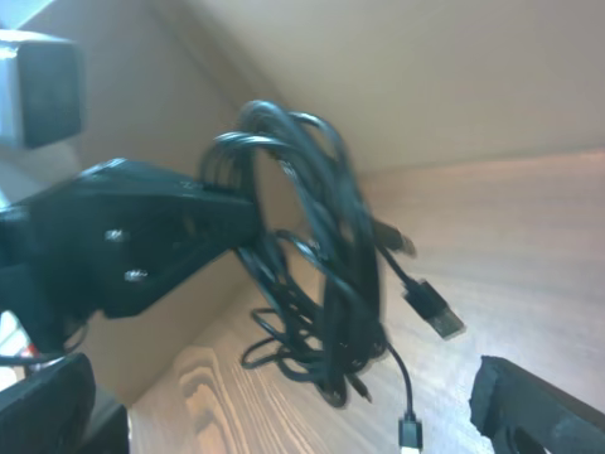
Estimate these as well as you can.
What is the depth value of pixel 160,421? (in mm) Return JSON.
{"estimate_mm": 784}
Pixel 54,236 — depth? (in mm) Return JSON.
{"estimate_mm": 167}
Tell me the distance from the viewpoint to pixel 206,211. (in mm) Return JSON.
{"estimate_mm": 175}
